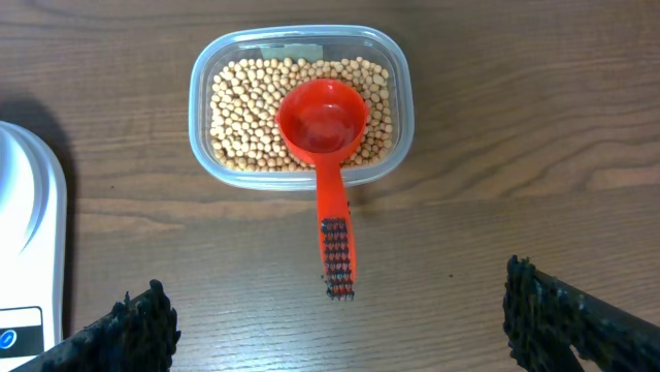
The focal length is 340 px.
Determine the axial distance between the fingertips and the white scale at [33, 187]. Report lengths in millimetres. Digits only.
168
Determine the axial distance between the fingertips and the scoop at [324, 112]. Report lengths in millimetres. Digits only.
196
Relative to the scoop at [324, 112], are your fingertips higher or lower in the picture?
lower
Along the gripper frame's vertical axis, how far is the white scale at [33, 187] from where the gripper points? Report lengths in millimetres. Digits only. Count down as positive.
42
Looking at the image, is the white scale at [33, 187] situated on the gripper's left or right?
left
